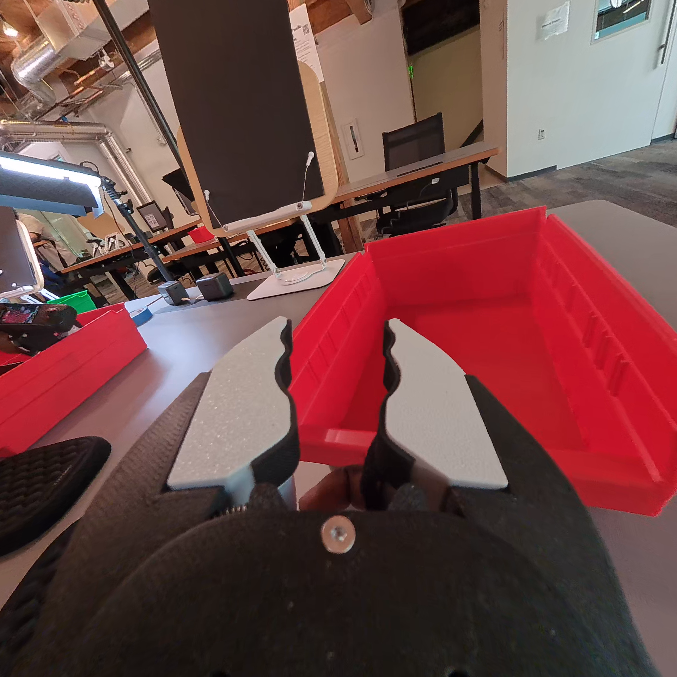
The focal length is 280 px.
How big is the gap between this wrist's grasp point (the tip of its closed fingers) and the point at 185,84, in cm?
71.6

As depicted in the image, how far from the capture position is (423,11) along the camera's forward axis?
15.536 ft

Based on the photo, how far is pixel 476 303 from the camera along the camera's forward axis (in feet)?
1.246

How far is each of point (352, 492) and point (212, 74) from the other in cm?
74.0

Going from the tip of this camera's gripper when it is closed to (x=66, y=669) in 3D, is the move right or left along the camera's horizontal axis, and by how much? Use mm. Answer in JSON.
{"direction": "left", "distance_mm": 35}

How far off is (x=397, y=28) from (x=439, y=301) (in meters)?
6.927

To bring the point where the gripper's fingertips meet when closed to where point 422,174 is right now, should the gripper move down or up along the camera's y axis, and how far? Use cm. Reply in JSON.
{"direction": "up", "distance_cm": 87.5}

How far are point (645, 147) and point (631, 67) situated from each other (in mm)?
855

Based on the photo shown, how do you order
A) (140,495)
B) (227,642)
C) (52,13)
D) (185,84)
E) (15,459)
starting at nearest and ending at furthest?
(227,642)
(140,495)
(15,459)
(185,84)
(52,13)

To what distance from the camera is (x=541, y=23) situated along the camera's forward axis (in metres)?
3.062

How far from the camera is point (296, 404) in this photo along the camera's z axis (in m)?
0.219

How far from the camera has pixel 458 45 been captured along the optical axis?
15.236 ft

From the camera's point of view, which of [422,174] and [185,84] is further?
[422,174]

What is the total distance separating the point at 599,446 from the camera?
17.6 centimetres

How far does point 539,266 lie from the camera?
313 mm

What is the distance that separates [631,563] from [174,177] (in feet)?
7.764

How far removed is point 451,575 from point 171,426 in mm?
69

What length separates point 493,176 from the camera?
4.359 meters

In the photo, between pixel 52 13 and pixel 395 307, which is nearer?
pixel 395 307

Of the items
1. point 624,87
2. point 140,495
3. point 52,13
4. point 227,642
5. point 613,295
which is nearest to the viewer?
point 227,642

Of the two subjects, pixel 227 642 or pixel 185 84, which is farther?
pixel 185 84

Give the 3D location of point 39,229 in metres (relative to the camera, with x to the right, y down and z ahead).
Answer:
(-3.990, -1.462, 3.793)

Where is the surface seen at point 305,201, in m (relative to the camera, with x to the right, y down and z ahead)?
(-0.063, -0.266, 0.551)

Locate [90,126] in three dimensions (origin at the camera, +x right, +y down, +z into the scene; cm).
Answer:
(-388.9, -332.4, 445.9)

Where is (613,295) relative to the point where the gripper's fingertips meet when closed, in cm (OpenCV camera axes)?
(16.5, -1.8, 2.5)

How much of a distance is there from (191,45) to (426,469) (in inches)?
31.80

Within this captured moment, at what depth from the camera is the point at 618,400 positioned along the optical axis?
0.159 metres
